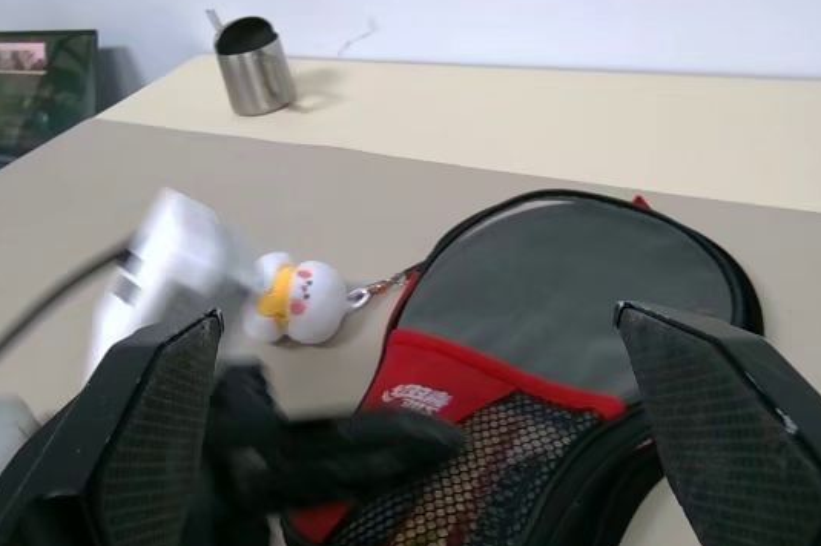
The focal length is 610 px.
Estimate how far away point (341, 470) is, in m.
0.20
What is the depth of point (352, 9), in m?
0.74
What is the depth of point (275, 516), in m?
0.20
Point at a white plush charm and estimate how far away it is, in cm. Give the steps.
Position in the image: (303, 304)
Edge pixels: (290, 338), (308, 262)
Size in the image = sqrt((308 - 290)^2 + (338 - 262)^2) = 78 px
Physical size: about 4.8 cm
Depth = focal length * physical size / size in the image = 610 * 4.8 / 78 = 37.5 cm
